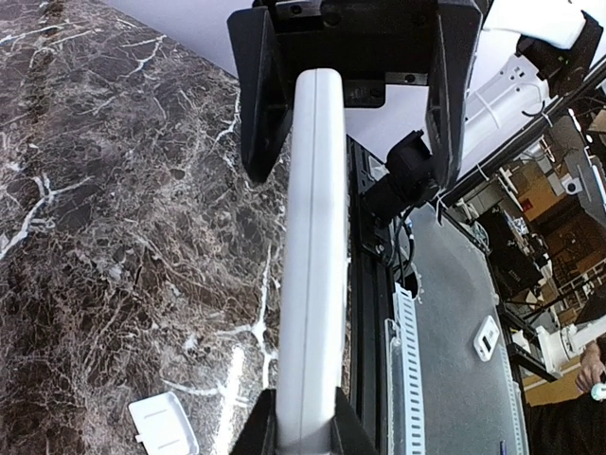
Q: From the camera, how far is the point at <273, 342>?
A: 28.1 centimetres
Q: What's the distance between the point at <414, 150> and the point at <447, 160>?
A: 35.5 centimetres
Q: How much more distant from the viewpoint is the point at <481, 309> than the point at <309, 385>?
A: 53.7 centimetres
